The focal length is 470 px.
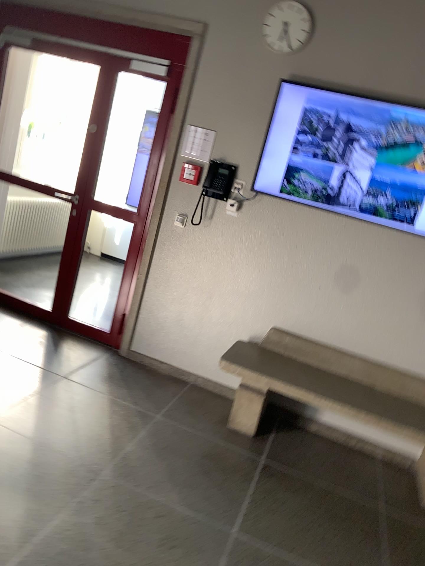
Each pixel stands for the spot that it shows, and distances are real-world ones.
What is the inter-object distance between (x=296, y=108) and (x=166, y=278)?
149cm

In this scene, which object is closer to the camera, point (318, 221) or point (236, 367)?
point (236, 367)

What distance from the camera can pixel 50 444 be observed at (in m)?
2.41

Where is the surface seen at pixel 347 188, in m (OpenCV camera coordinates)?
(0.85, -0.59, 3.00)

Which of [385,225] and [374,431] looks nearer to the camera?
[374,431]

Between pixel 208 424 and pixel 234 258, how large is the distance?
1.14 meters

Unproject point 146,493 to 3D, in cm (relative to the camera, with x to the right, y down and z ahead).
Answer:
(-32, 101, 225)

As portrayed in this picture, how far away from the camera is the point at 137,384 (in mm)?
3297

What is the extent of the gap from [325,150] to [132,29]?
1659mm

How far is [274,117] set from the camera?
10.2 ft

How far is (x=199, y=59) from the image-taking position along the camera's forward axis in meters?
3.24

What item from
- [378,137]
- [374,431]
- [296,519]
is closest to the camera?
[296,519]

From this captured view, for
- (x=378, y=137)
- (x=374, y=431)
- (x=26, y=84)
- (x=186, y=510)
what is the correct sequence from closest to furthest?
(x=186, y=510) < (x=374, y=431) < (x=378, y=137) < (x=26, y=84)

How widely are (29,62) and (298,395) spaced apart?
3.76 meters

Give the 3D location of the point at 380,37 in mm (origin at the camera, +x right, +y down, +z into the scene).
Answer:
(1025, -1496, 2904)

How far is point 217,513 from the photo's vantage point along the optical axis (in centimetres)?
225

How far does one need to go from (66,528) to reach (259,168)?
7.76 feet

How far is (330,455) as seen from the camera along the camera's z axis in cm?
308

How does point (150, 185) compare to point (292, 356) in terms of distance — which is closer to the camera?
point (292, 356)

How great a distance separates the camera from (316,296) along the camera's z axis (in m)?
3.22

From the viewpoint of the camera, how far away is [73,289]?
411cm

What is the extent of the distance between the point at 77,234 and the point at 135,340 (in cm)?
95

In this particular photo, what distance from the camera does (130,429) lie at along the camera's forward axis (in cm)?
273
